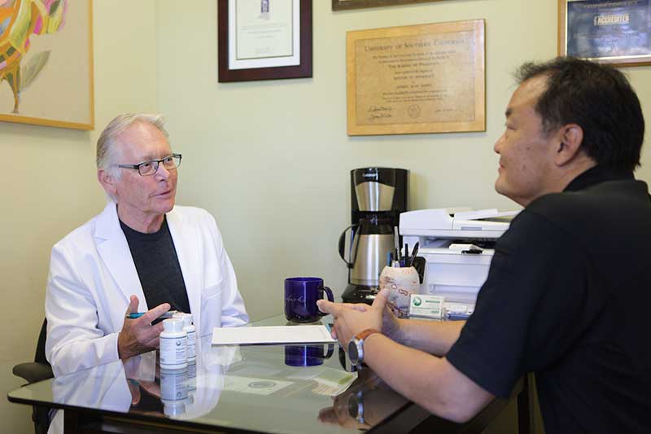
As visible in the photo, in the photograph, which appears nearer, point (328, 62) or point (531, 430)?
point (531, 430)

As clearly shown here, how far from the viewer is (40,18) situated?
245 centimetres

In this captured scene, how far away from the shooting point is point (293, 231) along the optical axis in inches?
117

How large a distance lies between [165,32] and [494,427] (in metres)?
2.27

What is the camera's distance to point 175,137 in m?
3.15

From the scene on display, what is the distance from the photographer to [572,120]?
1.16 metres

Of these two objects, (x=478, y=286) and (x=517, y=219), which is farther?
(x=478, y=286)

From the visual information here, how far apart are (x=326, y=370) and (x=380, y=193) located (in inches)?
50.0

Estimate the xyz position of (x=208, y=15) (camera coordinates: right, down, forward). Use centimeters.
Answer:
(-53, -92, 308)

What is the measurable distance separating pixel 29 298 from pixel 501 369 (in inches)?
77.9

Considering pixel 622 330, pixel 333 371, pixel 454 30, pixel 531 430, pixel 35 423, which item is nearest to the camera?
pixel 622 330

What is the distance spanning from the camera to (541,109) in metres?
1.21

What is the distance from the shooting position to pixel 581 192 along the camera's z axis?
109 centimetres

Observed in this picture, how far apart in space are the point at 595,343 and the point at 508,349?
5.8 inches

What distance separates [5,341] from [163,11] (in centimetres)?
165

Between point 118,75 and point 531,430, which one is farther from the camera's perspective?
point 118,75

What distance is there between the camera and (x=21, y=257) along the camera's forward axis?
241 centimetres

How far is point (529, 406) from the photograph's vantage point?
7.12 ft

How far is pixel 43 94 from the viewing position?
2482 mm

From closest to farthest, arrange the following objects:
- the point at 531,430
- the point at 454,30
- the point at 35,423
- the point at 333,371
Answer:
the point at 333,371 → the point at 35,423 → the point at 531,430 → the point at 454,30

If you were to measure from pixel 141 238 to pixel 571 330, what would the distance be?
1.46m

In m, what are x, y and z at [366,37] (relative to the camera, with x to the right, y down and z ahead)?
(0.17, -0.75, 2.81)

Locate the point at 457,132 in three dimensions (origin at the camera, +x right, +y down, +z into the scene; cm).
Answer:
(53, -34, 271)
